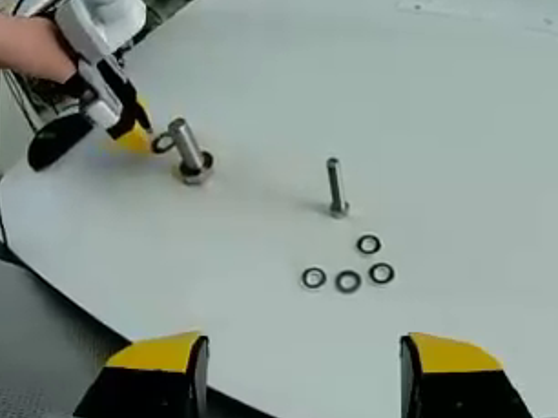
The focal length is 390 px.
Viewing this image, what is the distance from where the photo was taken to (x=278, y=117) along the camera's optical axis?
0.418 m

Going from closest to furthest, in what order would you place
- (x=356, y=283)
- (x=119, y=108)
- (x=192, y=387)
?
(x=192, y=387) → (x=356, y=283) → (x=119, y=108)

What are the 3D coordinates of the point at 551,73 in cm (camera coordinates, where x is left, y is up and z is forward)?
(-34.7, 16.1, 37.2)

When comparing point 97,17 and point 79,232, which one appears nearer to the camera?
point 97,17

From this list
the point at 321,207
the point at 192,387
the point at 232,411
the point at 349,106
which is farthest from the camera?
the point at 349,106

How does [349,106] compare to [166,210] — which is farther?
[349,106]

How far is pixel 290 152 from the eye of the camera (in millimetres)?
380

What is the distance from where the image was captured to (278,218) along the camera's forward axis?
332 millimetres

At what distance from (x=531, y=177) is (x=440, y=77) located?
0.176 m

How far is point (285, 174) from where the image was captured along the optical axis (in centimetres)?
36.3

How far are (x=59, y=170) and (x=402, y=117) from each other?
0.436m

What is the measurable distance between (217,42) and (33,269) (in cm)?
44.0

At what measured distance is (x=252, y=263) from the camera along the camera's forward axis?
0.309 metres

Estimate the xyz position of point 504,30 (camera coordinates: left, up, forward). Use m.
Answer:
(-0.335, 0.256, 0.449)

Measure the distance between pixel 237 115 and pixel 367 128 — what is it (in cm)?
15.3

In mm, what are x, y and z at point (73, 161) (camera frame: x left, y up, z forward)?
(276, 58, 459)

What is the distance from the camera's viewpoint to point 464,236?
0.281 metres

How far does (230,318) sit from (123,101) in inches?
9.87

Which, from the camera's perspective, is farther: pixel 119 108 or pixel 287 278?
pixel 119 108

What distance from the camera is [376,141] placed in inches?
14.33

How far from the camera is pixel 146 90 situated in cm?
52.8

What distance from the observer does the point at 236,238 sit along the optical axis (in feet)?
1.081

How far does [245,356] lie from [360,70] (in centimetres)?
35.7
